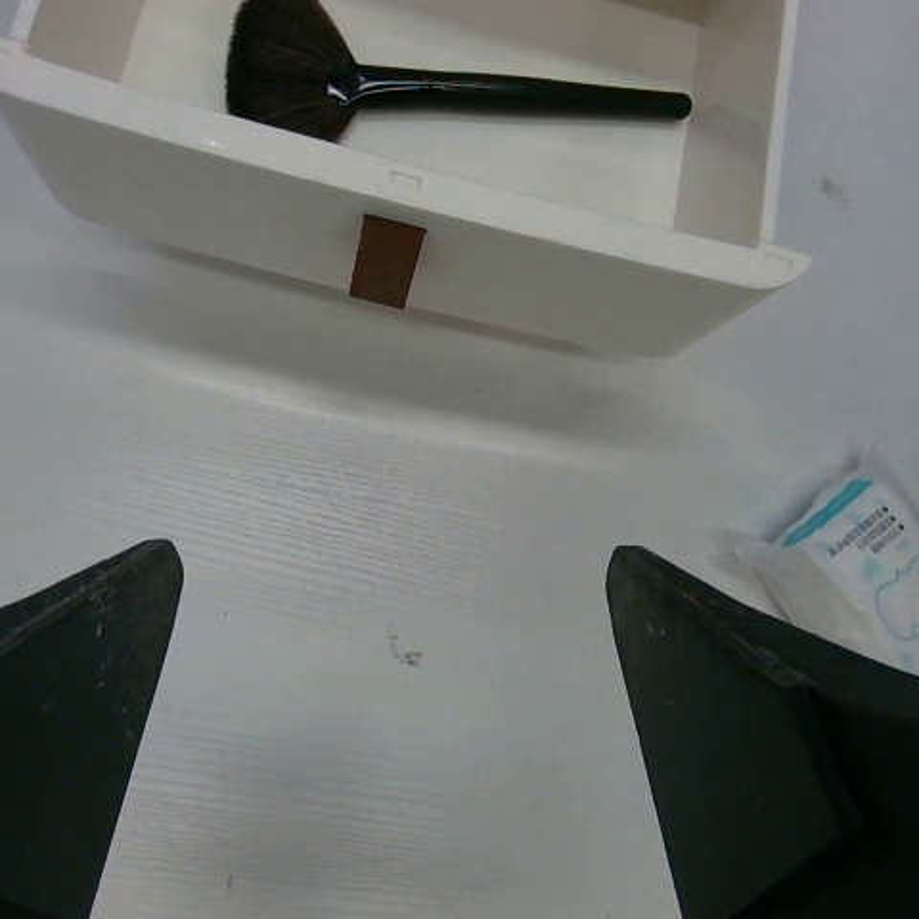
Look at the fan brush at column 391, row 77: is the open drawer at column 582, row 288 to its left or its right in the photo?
right
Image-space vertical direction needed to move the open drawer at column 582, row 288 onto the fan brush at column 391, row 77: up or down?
up
